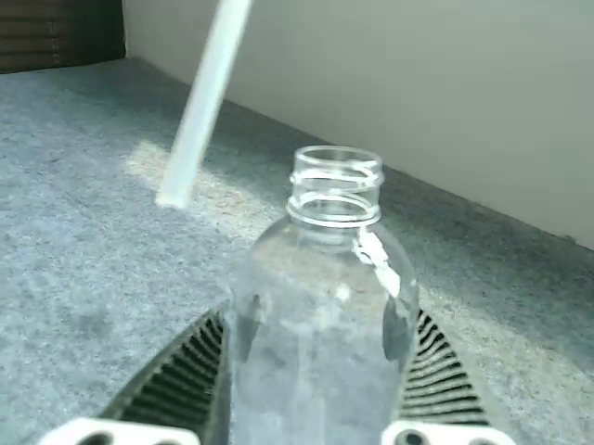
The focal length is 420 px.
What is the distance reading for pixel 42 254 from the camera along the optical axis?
0.966 feet

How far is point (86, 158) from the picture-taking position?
16.24 inches

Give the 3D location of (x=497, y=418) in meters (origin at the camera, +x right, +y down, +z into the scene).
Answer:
(0.035, 0.037, 0.079)

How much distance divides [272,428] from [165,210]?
11.28 inches

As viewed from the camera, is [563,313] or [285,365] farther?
[563,313]

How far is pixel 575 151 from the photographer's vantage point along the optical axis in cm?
38.4

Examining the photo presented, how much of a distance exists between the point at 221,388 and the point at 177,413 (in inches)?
0.50

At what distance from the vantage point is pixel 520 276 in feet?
1.162

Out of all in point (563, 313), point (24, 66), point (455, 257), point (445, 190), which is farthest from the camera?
point (24, 66)

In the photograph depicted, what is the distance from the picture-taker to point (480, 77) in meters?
0.404

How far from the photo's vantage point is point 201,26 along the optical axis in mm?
582

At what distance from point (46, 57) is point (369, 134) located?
48.2 cm

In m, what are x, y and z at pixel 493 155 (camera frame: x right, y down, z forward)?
(0.189, -0.069, 0.427)

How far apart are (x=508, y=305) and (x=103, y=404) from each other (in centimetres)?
28.1

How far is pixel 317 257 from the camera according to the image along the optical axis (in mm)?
97

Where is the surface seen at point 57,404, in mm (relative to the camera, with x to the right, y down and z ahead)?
(-125, 91, 209)

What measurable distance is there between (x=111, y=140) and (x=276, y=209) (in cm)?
20.7

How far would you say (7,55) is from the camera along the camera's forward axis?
0.563m

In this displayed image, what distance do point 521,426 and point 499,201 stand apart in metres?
0.261

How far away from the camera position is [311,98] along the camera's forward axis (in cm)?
52.5

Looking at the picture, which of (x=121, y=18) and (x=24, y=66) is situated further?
(x=121, y=18)

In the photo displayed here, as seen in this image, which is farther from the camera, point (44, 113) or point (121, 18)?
point (121, 18)

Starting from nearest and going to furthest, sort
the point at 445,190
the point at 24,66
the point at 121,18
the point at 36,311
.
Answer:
the point at 36,311 → the point at 445,190 → the point at 24,66 → the point at 121,18
